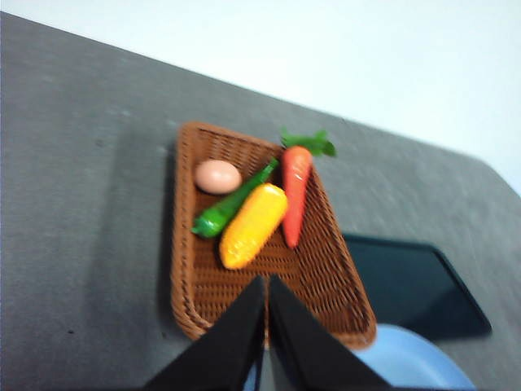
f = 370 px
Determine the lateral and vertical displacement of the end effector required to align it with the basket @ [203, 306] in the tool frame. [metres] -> Move the gripper 0.061m to the left and 0.151m down.
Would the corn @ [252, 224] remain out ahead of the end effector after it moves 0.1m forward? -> yes
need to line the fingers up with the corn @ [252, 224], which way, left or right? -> Left, judging by the image.
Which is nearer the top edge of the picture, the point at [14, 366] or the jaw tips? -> The jaw tips are nearer the top of the picture than the point at [14, 366].
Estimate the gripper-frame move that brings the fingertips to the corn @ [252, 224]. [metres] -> Measured from the fingertips in the gripper frame, the corn @ [252, 224] lies 0.016m to the left, 0.096m down and 0.255m forward.
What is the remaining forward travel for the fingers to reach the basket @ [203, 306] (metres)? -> Approx. 0.188m.
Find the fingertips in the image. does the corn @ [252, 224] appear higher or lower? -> The corn @ [252, 224] is higher in the image.
